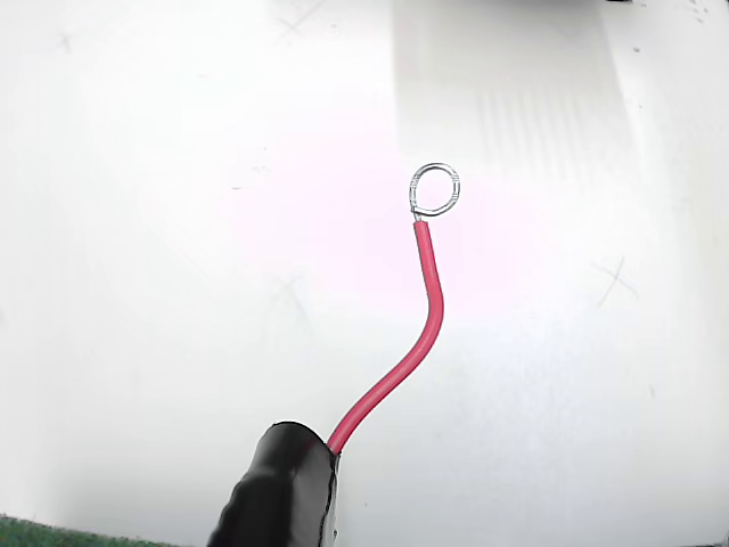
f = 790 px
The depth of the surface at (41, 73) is 299 millimetres.
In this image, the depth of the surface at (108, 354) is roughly 245 millimetres.
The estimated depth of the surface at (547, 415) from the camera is 237 millimetres.
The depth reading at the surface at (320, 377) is 243 millimetres.
